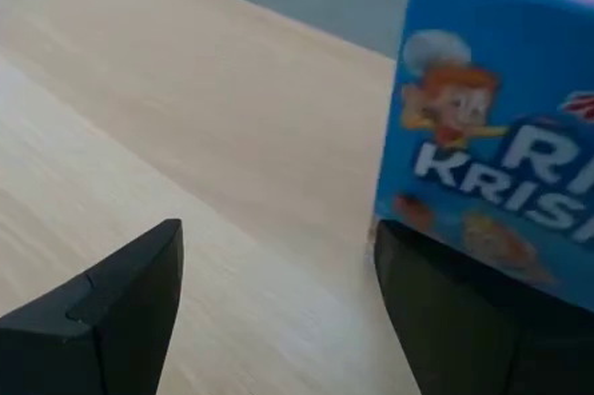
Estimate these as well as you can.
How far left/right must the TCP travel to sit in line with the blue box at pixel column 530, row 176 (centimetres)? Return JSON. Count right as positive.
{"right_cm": 3.7}

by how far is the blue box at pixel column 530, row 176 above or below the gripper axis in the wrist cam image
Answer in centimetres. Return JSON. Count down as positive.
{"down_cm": -2.9}

